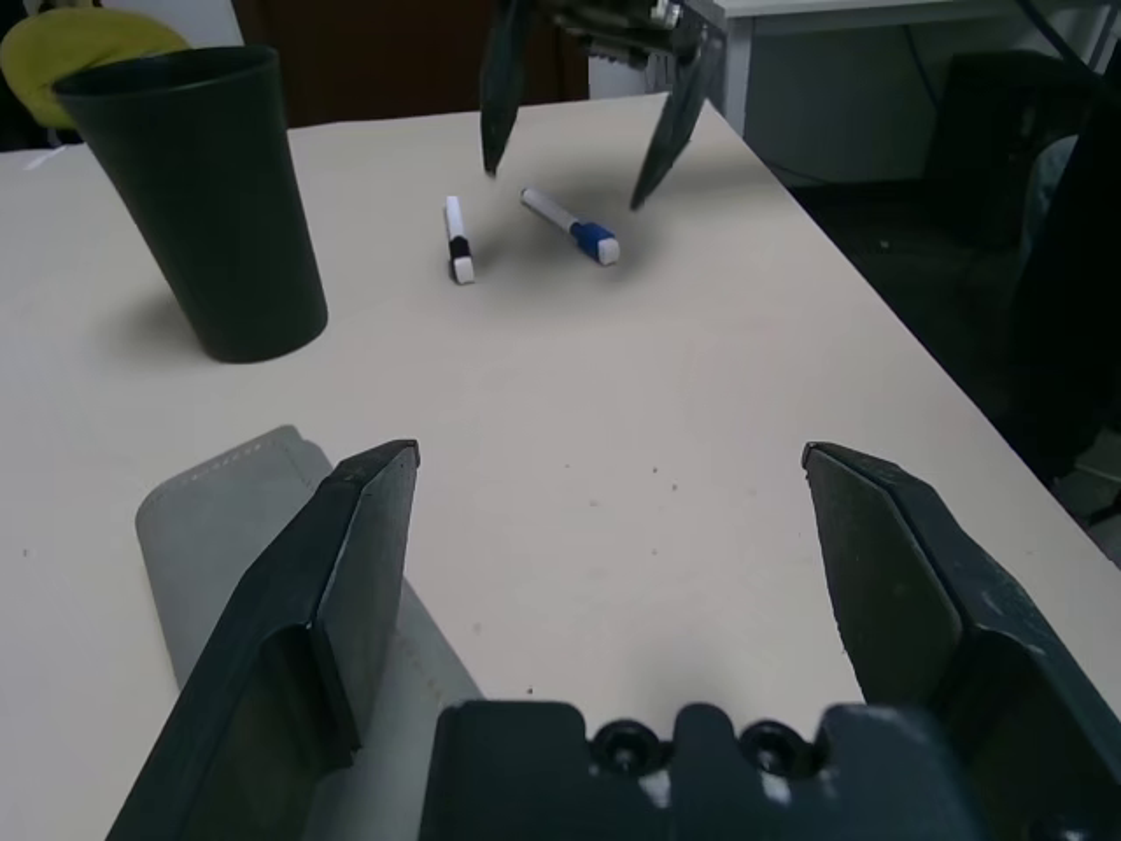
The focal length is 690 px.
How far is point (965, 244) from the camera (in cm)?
203.8
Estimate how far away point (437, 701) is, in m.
0.149
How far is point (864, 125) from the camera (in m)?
2.190
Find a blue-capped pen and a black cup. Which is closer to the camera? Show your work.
Blue-capped pen: pixel (598, 240), depth ≈ 35.9 cm
Black cup: pixel (184, 127), depth ≈ 24.1 cm
Compare the depths: 24.1 < 35.9
Answer: black cup
